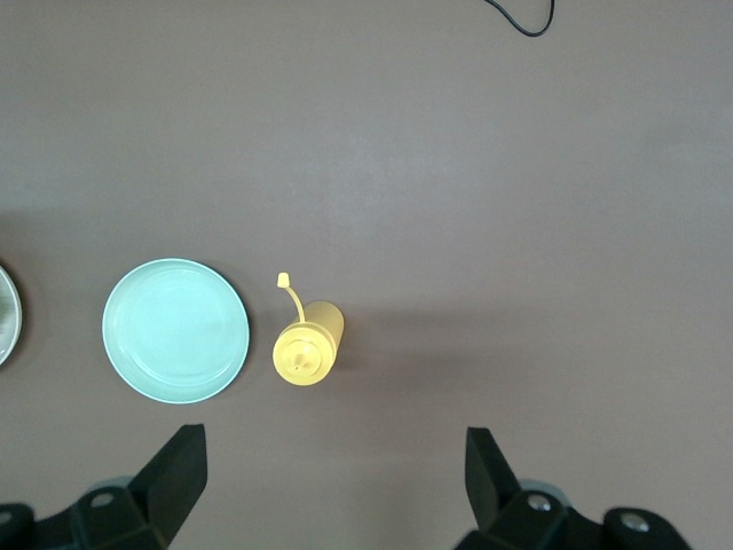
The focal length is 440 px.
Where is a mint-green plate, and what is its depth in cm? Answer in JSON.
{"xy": [174, 320], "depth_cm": 60.3}
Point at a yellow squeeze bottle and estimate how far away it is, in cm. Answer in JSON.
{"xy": [304, 354], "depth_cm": 43.3}
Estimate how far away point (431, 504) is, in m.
0.636
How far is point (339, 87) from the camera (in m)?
0.578
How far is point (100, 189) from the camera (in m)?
0.596
